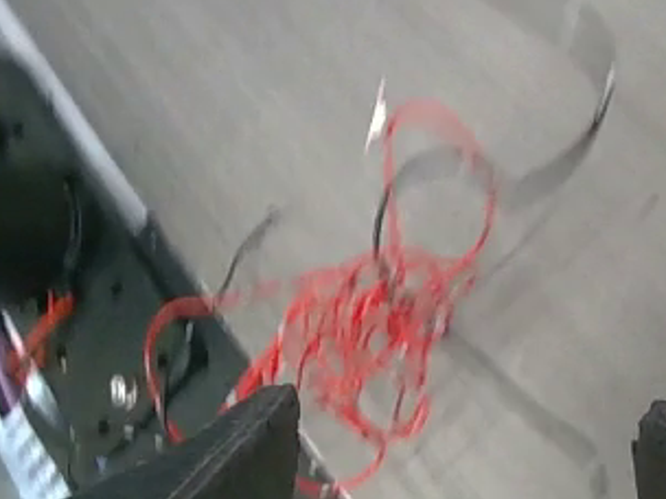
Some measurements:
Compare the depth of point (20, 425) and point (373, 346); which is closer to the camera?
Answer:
Should be point (373, 346).
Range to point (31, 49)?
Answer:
Close to 43.2 cm.
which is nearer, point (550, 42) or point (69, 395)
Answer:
Point (550, 42).
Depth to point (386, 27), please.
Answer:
The depth is 32.3 cm.
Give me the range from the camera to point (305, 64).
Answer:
34.1 cm.
